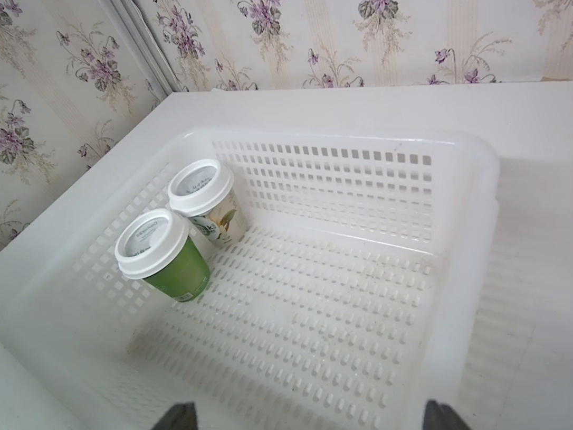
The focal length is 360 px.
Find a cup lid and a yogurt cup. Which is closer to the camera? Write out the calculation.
Cup lid: pixel (199, 188), depth ~ 38.5 cm
Yogurt cup: pixel (157, 254), depth ~ 33.4 cm
Depths: 33.4 < 38.5
Closer to the camera: yogurt cup
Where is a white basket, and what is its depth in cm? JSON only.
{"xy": [318, 342], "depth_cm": 30.8}
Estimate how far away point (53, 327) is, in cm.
30.8
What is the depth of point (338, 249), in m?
0.368
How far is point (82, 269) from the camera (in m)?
0.339
